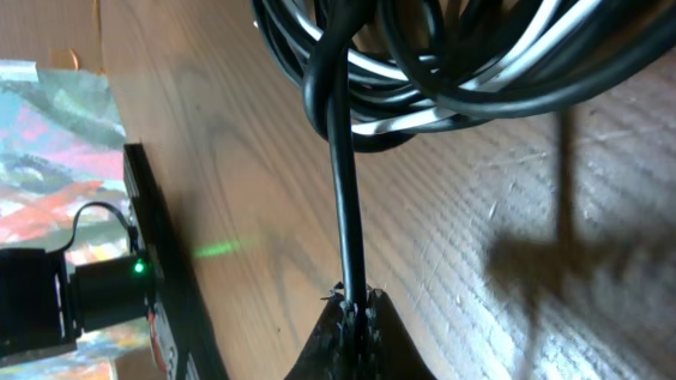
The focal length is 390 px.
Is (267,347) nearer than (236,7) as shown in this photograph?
No

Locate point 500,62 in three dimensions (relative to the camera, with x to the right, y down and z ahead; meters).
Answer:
(0.034, -0.026, 0.079)

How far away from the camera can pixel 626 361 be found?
3.03 inches

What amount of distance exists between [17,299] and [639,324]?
0.41 meters

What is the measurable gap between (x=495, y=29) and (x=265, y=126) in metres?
0.14

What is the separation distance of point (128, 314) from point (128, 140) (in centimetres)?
31.5

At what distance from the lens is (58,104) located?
78.6 centimetres

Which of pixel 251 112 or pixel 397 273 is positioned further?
pixel 251 112

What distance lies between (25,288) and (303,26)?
35.3cm

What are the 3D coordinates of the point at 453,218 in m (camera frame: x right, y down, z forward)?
(0.033, 0.008, 0.109)

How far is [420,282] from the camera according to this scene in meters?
0.12

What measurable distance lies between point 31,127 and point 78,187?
0.18 meters

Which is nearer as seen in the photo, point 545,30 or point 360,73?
point 545,30

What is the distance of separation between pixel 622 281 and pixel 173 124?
1.181 ft

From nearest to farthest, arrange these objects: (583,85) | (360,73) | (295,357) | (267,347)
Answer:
(583,85) → (360,73) → (295,357) → (267,347)

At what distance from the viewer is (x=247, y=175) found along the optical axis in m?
0.23

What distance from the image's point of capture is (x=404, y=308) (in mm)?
130

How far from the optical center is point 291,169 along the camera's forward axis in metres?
0.18

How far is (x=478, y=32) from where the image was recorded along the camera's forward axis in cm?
9.3

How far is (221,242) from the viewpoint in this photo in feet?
0.94

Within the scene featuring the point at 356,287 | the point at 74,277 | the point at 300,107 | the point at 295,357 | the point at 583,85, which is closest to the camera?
the point at 583,85

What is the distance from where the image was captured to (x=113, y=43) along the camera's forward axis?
2.003 ft

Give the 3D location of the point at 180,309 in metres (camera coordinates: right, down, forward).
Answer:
(-0.139, 0.106, 0.349)
